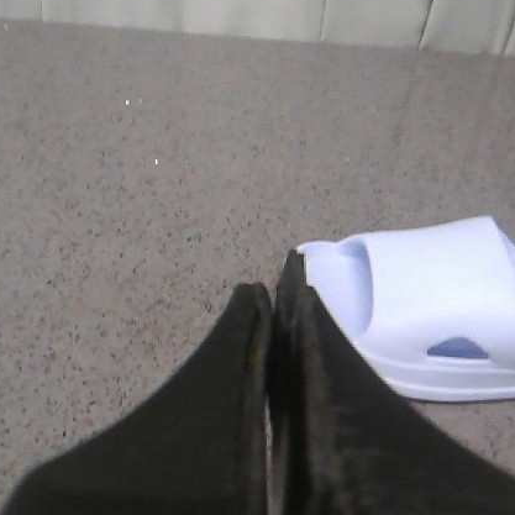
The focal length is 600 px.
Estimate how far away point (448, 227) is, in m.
0.35
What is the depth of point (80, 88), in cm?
57.2
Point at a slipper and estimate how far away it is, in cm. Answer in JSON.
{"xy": [457, 316], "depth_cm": 30.8}
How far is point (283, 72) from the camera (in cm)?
63.6
